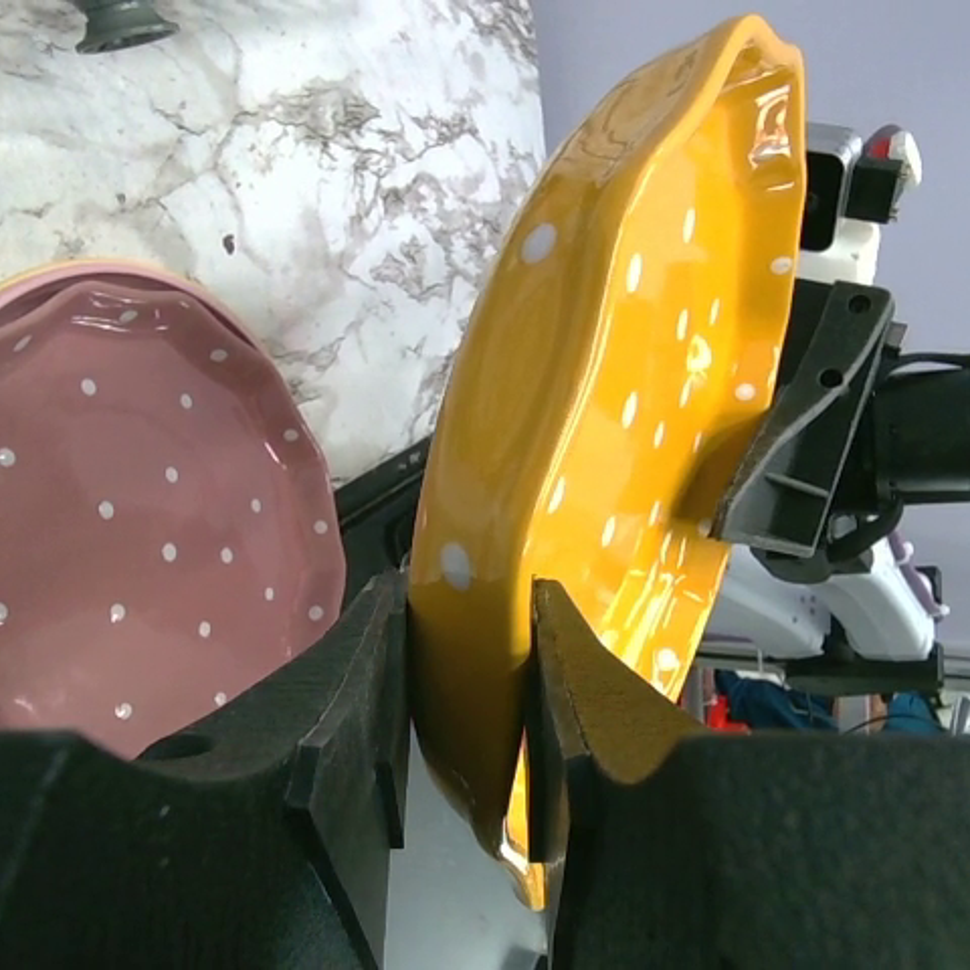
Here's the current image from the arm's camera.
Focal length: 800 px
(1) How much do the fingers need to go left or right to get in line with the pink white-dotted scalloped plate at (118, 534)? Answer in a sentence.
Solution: My estimate is 5.2 inches to the left.
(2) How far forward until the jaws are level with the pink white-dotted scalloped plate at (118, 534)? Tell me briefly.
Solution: About 3.5 inches, forward only.
